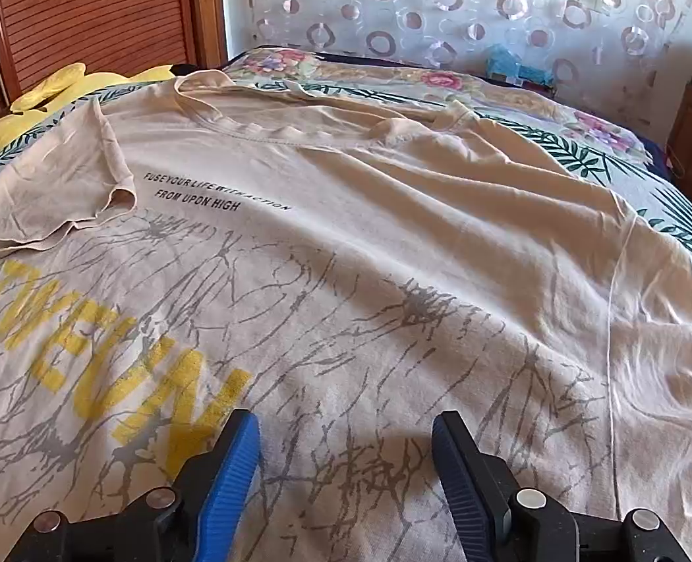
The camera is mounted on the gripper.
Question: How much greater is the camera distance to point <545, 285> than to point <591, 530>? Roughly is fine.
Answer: That's about 10 centimetres.

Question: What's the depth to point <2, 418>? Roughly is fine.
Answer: Point <2, 418> sits about 12 centimetres away.

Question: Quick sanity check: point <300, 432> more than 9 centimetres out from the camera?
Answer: yes

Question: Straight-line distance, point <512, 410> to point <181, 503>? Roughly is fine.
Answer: ~11 centimetres

